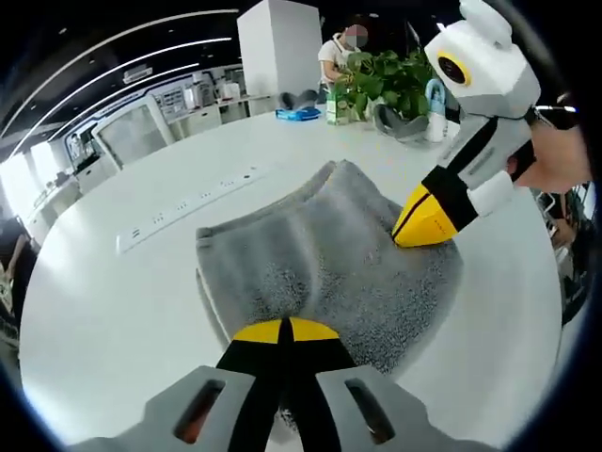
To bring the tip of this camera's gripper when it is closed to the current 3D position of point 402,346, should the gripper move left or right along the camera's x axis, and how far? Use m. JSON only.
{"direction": "right", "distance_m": 0.067}

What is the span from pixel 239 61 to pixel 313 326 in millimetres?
6929

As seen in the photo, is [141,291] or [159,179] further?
[159,179]

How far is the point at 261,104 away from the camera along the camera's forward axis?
2.951 metres

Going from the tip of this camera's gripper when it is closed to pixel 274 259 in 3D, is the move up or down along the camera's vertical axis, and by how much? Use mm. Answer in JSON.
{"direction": "up", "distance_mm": 29}

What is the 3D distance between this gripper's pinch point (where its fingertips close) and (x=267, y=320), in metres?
0.020

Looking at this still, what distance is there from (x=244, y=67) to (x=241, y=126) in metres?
3.589

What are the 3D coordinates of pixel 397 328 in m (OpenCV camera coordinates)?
(0.062, 0.060, 0.098)

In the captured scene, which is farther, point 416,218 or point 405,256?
point 405,256

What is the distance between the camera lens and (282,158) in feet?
1.184

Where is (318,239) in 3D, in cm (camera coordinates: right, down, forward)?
(1.8, 0.8, 15.0)

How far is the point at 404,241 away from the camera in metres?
0.129

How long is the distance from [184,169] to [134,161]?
783mm

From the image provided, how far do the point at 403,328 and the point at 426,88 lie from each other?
621 mm

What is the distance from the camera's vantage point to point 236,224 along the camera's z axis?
163mm

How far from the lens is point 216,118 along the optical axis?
2.119 m

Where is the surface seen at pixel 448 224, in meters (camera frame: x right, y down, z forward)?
(0.097, -0.003, 0.098)

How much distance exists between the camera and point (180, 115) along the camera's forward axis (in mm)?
2040

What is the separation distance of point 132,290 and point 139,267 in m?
0.032

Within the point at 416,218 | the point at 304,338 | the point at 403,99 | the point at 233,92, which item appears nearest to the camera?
the point at 304,338

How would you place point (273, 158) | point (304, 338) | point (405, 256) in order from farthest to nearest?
point (273, 158), point (405, 256), point (304, 338)

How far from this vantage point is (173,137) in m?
0.751

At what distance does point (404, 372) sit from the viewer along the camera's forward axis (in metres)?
0.093

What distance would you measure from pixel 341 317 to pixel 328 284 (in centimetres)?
2.4

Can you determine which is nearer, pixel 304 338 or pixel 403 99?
pixel 304 338

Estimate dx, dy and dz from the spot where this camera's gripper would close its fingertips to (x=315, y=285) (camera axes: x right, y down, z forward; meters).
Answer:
(0.016, -0.014, 0.001)

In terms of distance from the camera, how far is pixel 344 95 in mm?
507
